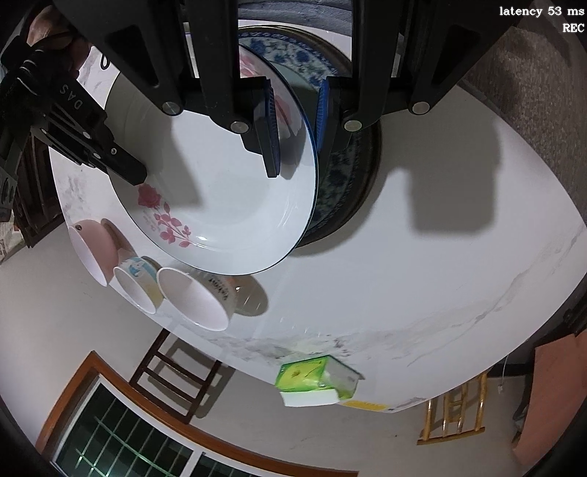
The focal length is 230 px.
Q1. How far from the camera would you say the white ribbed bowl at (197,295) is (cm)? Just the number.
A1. 31.0

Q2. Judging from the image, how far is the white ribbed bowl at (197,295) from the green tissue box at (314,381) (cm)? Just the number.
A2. 23.9

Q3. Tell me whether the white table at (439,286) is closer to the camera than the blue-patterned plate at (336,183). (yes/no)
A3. No

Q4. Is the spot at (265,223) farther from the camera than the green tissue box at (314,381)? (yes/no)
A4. No

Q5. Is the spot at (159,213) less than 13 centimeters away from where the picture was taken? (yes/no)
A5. No

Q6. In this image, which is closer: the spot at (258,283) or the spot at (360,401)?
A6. spot at (258,283)

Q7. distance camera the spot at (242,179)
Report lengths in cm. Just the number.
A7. 15.0

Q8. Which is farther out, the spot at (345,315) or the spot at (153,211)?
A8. spot at (345,315)

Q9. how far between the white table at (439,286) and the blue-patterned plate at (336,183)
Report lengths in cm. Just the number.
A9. 17.0

